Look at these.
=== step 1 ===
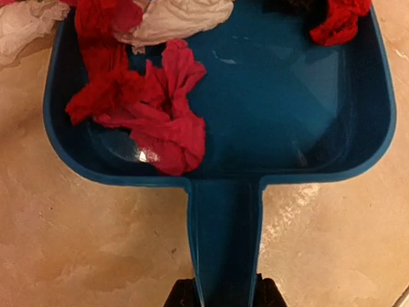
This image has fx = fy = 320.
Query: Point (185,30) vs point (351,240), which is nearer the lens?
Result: point (185,30)
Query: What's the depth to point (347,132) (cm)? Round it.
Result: roughly 11 centimeters
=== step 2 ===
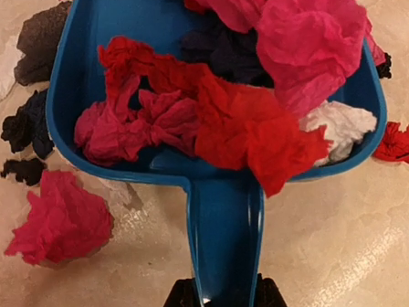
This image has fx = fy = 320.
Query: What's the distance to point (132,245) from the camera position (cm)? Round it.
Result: roughly 19 centimeters
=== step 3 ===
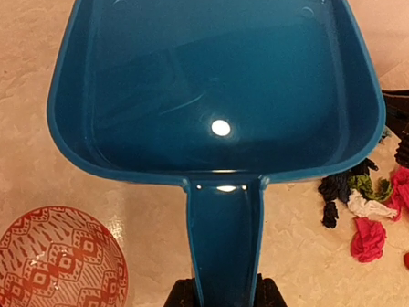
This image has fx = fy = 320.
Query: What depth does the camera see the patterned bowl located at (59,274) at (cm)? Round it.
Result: roughly 27 centimeters
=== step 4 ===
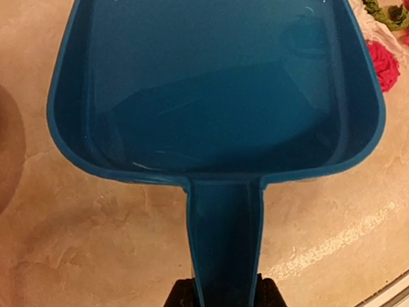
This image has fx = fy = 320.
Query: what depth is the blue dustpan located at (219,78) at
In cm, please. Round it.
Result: roughly 12 centimeters
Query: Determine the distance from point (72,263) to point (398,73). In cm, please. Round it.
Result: roughly 29 centimeters
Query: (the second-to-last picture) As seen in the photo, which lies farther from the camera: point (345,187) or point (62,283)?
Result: point (345,187)
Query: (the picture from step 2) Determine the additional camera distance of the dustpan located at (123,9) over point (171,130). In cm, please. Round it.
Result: roughly 4 centimeters
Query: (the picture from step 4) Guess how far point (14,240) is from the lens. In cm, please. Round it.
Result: roughly 20 centimeters
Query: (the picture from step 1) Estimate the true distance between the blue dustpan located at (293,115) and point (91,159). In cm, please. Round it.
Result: roughly 7 centimeters
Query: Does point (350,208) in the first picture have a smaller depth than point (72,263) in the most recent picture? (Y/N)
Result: Y
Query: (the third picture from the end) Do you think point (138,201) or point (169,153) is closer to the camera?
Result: point (169,153)
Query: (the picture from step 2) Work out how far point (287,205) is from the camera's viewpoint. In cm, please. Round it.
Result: roughly 19 centimeters
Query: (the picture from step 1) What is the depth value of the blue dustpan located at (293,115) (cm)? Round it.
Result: roughly 11 centimeters
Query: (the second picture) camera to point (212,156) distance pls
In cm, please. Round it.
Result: roughly 8 centimeters
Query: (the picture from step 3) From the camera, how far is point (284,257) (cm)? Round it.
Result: roughly 33 centimeters
